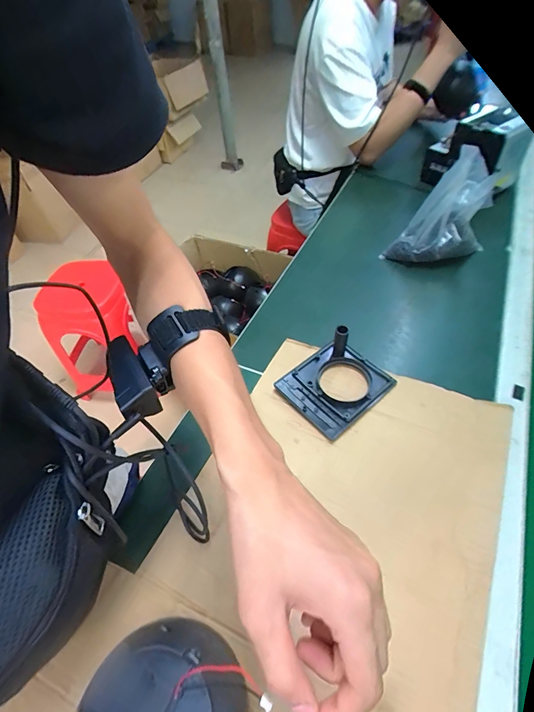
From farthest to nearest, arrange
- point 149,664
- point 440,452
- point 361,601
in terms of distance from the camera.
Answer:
point 440,452 > point 149,664 > point 361,601

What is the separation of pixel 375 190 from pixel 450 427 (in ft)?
2.534

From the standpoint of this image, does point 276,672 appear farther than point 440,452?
No

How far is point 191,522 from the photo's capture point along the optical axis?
423 millimetres

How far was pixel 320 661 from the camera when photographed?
0.202 meters

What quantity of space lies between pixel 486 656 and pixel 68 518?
381 mm

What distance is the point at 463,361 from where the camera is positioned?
1.747 feet

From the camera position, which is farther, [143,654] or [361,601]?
[143,654]

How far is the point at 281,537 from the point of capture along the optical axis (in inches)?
7.89

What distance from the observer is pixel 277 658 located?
0.614 feet

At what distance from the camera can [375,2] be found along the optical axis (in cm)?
78.4

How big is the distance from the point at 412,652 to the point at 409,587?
2.12 inches

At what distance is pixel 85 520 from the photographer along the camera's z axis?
281 millimetres

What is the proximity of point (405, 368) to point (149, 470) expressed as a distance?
403mm

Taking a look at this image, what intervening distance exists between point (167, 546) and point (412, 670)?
27.5cm

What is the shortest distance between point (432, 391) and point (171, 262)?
403 millimetres

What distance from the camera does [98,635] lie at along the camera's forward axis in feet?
1.204

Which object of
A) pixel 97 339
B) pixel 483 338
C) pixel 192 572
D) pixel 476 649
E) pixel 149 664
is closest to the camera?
pixel 149 664

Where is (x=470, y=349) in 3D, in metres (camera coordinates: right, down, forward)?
(0.308, -0.010, 0.543)

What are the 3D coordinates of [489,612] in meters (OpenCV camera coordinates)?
(0.211, 0.243, 0.339)

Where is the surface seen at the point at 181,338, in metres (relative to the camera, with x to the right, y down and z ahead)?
(-0.064, -0.013, 0.268)

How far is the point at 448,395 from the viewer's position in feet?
1.670

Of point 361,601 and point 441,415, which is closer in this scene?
point 361,601
